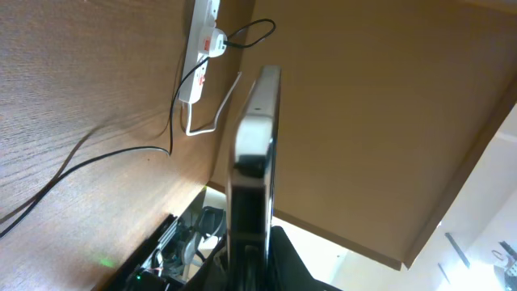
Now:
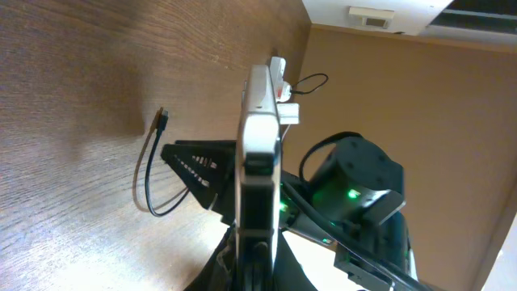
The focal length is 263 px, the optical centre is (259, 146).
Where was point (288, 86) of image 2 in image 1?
[221, 36]
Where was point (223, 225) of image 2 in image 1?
[135, 215]
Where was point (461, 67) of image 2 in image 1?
[438, 22]
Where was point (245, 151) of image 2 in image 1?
moved
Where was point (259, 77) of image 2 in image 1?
moved
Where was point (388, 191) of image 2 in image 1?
out of view
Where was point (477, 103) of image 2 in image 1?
[447, 68]
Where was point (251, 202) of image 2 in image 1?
on the gripper
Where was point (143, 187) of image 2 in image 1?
out of view
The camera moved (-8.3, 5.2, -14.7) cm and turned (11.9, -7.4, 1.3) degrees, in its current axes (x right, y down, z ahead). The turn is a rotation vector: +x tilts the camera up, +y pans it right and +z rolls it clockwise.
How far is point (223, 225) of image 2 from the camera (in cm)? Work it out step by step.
Match in image 1: (135, 215)
Lens distortion: small
With the camera's turn undone = (135, 215) rotated by (-11.9, 7.4, -1.3) degrees = (169, 275)
Disparity in x = 169 - 223 = -54 px
Pixels from centre = 169 - 259 = -90 px
Depth = (focal length · move right - pixels from centre · move ahead) / disparity = (263 · (-8.3) - (-90) · (-14.7)) / (-54) = (-2182.9 - 1323) / (-54) = -3505.9 / (-54) = 64.9 cm
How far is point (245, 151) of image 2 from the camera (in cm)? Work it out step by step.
Match in image 1: it moved, so can't triangulate
Depth by eye ≈ 6.0 cm
